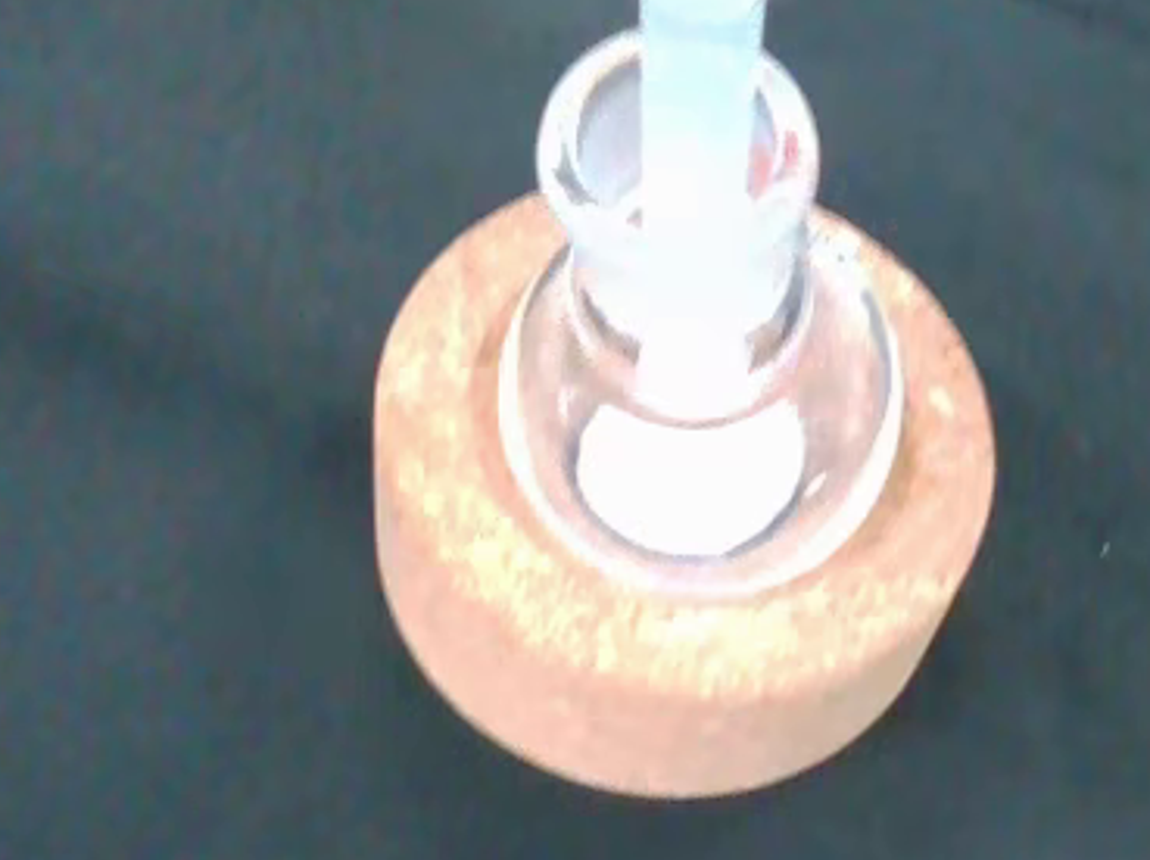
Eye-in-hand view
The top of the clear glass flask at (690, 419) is 8 cm above the tabletop.
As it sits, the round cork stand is 3 cm tall.
